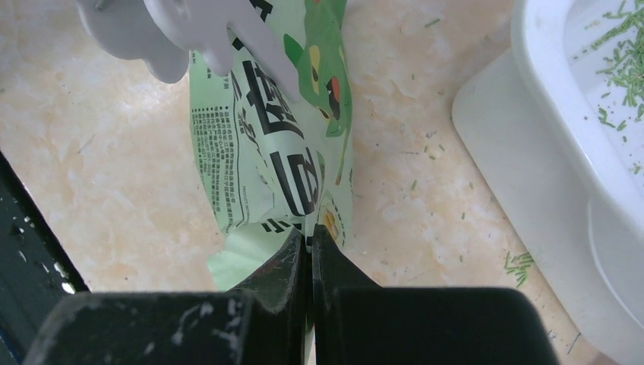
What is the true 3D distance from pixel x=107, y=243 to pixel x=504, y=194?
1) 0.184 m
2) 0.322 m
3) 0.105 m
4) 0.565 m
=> 2)
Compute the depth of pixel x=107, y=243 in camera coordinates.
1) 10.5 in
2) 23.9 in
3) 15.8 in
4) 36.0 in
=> 1)
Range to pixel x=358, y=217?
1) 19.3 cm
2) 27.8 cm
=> 2)
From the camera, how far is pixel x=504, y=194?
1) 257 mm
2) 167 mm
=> 1)
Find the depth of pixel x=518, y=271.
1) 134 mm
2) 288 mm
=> 2)
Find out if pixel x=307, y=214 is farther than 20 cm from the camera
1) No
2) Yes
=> 1)
